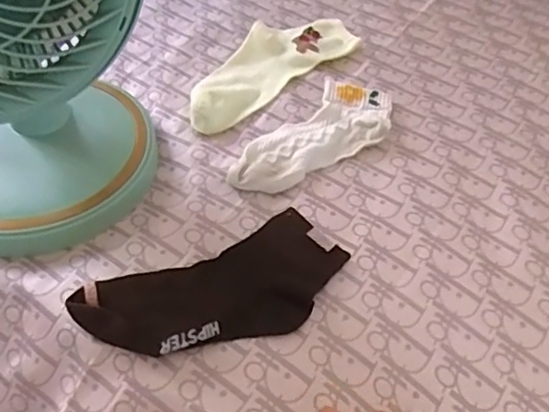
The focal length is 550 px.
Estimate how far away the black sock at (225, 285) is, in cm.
43.8
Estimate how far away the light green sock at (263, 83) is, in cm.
61.0
